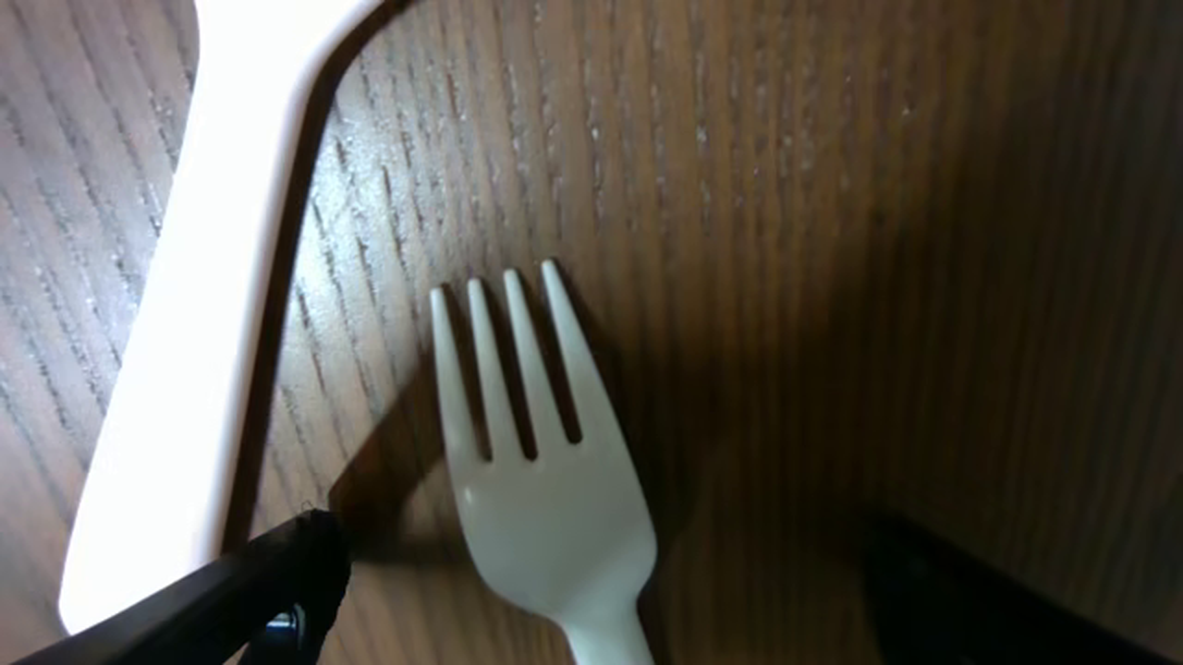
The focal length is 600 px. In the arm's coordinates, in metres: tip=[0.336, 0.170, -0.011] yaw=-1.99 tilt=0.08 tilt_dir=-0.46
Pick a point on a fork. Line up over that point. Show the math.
Fork: at (557, 523)
Going straight down, the gripper lands at: (590, 546)
Gap right in the image ≈ -0.005 m
Gap up in the image ≈ 0.008 m
Image right, in the arm's axes = (cos(yaw), sin(yaw)) = (cos(-1.99), sin(-1.99)) = (-0.407, -0.913)
Image up, in the arm's axes = (-sin(yaw), cos(yaw)) = (0.913, -0.407)
Move = gap right × image right + gap up × image up = -0.005 × (-0.407, -0.913) + 0.008 × (0.913, -0.407) = (0.009, 0.001) m
New position = tip + move = (0.336, 0.170) + (0.009, 0.001) = (0.345, 0.171) m
Distance to move = √(0.009² + 0.001²) = 0.009 m
Lined up to begin with (within 0.02 m)? 0.009 < 0.02, so yes
